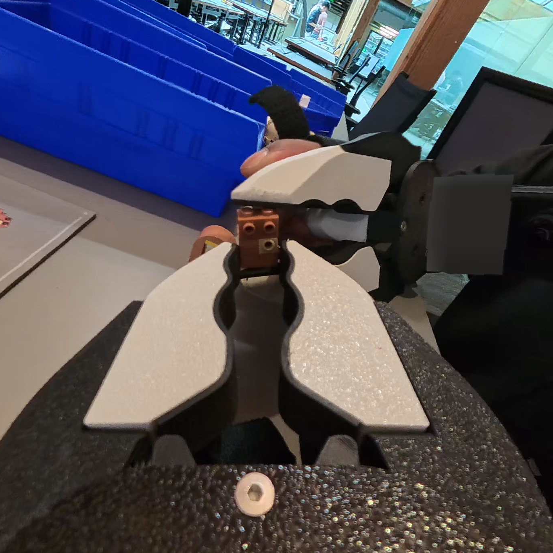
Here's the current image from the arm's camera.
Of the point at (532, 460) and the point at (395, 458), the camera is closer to the point at (395, 458).
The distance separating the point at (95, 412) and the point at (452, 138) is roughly 1023 mm.
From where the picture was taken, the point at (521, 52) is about 3568 mm away.
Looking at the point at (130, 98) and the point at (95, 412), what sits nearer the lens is the point at (95, 412).
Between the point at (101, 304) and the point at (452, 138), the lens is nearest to the point at (101, 304).
